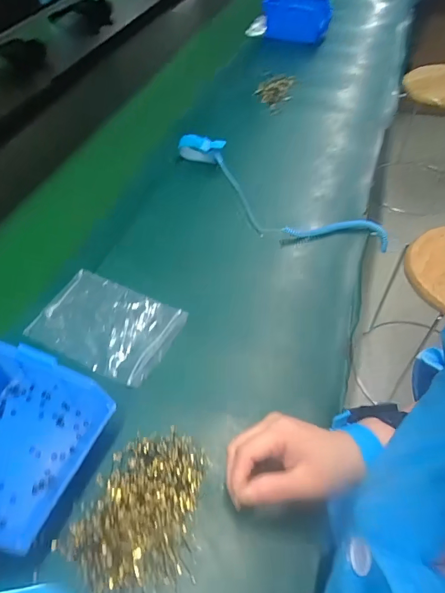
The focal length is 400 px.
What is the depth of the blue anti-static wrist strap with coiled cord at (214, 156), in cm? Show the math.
Opposite edges: (179, 140), (385, 251)
True size: about 32.8 cm
Size in the image = sqrt((385 - 179)^2 + (251 - 140)^2) = 234 px
Distance from the camera = focal length * true size / size in the image = 400 * 32.8 / 234 = 56.1 cm
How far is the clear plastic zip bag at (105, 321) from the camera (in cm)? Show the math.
Opposite edges: (52, 299), (164, 354)
True size: about 13.6 cm
Size in the image = sqrt((164 - 52)^2 + (354 - 299)^2) = 125 px
Distance from the camera = focal length * true size / size in the image = 400 * 13.6 / 125 = 43.5 cm
